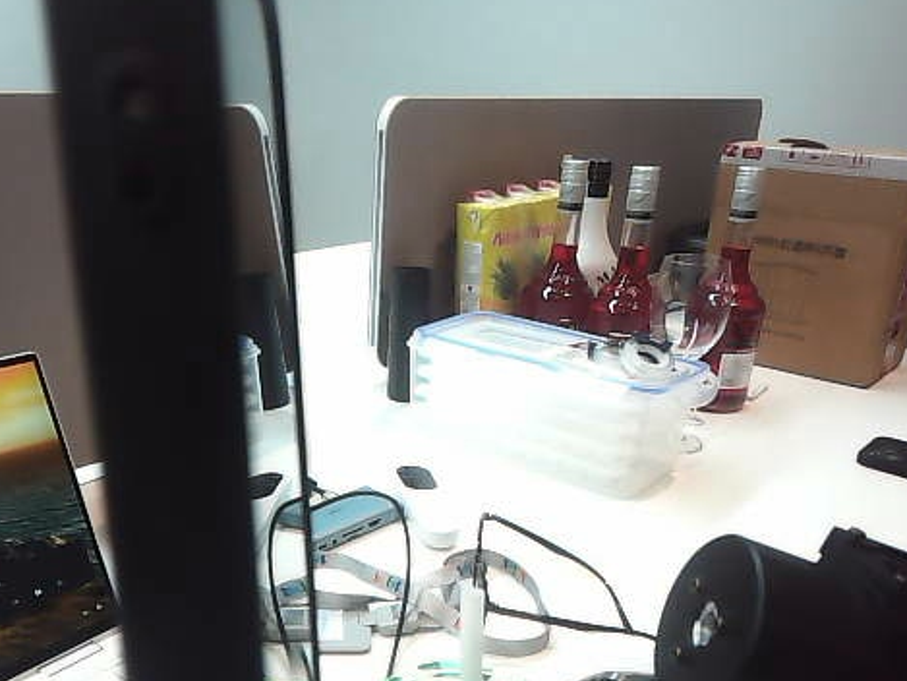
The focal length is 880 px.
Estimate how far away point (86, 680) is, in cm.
55.2
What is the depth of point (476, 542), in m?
0.725
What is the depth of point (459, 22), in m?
2.375
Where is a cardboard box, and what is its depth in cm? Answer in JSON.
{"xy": [849, 215], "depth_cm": 112.3}
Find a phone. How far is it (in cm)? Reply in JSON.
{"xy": [337, 521], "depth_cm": 74.3}
